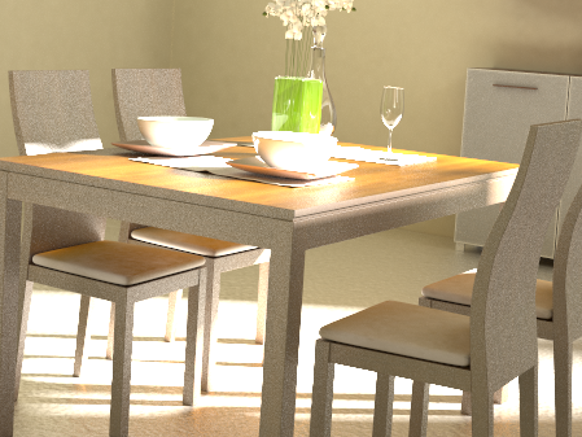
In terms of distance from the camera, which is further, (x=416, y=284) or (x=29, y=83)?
(x=416, y=284)

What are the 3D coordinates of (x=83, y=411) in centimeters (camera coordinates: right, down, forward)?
(-63, 58, 352)

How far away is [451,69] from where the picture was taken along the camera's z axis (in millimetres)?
6688

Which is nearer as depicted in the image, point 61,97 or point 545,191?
point 545,191

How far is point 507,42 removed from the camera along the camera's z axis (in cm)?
648

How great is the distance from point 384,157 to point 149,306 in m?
1.51

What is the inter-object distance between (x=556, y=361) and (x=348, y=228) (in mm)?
773

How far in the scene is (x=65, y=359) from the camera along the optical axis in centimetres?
402

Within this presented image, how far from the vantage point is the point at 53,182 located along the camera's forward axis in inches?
119

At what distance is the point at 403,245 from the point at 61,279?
3.36 meters

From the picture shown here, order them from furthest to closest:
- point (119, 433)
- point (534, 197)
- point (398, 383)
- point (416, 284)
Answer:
point (416, 284), point (398, 383), point (119, 433), point (534, 197)

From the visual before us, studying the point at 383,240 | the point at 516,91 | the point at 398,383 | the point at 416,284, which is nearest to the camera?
the point at 398,383

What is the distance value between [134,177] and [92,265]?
0.49 meters

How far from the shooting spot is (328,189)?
295 cm

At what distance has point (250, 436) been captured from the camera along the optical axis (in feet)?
11.2

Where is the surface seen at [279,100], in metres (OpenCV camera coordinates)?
(-0.04, -0.36, 3.50)

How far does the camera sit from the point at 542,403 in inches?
153

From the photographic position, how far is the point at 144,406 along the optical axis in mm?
3607

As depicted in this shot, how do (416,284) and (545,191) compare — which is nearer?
(545,191)

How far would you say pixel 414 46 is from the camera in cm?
680

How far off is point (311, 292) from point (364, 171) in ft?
6.38

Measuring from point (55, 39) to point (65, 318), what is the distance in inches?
110

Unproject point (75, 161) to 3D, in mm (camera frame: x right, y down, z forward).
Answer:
(-600, -159, 3186)
